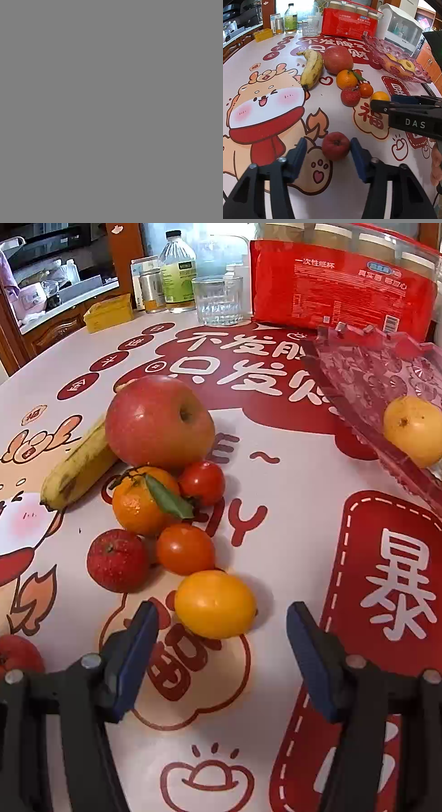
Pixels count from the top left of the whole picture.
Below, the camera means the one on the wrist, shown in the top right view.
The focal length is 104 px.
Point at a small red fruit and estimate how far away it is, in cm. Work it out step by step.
Location: (336, 145)
Edge pixels: (321, 146), (350, 146)
Size in the image = 350 − 321 = 29 px
Actual size ≈ 3.1 cm
Distance from the camera = focal length × actual size / size in the image = 104 × 3.1 / 29 = 11.1 cm
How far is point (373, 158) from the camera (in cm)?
7.5
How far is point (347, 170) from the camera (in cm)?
12.0
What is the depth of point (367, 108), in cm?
17.8
